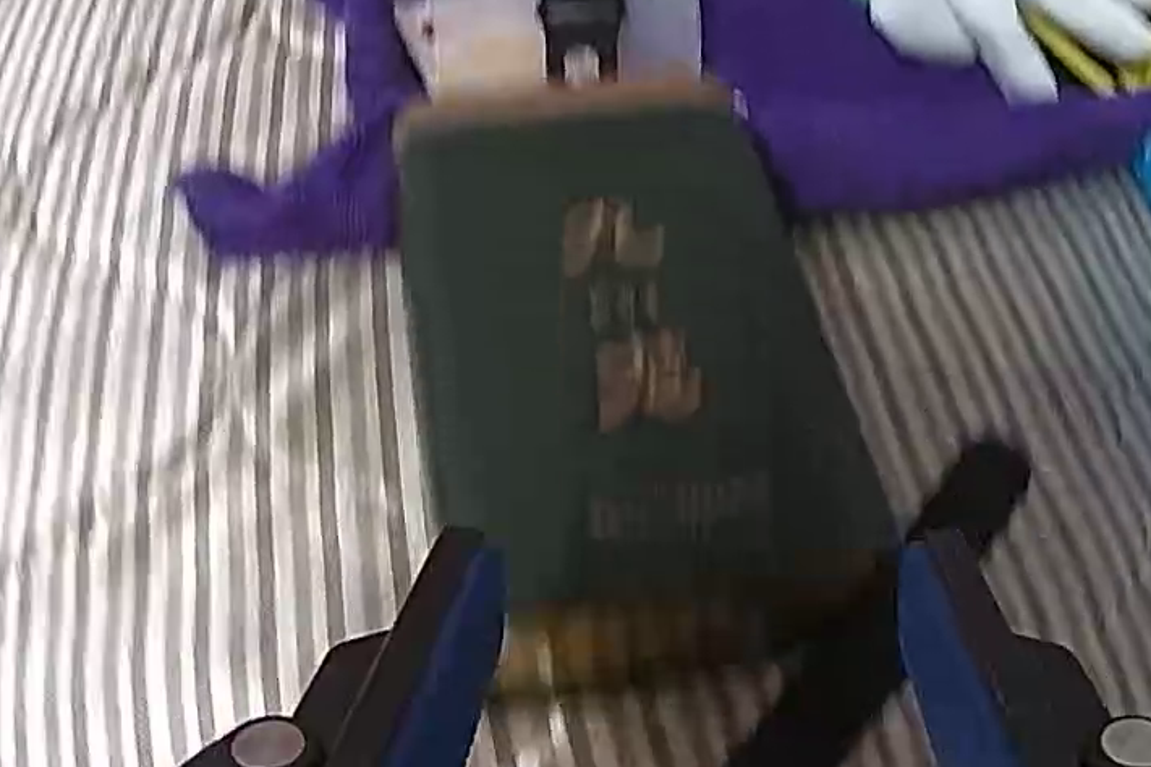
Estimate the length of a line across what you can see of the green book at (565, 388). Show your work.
Real size ~ 7.6 cm
Edge pixels: (427, 439), (810, 300)
Size in pixels = sqrt((810 - 427)**2 + (439 - 300)**2) = 407 px
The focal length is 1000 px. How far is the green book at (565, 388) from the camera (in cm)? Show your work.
Distance from the camera = focal length * real size / size in pixels = 1000 * 7.6 / 407 = 18.7 cm
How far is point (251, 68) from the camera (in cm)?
29.5
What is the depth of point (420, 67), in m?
0.274
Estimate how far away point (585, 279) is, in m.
0.185
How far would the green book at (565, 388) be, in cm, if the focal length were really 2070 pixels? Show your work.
Distance from the camera = focal length * real size / size in pixels = 2070 * 7.6 / 407 = 38.7 cm
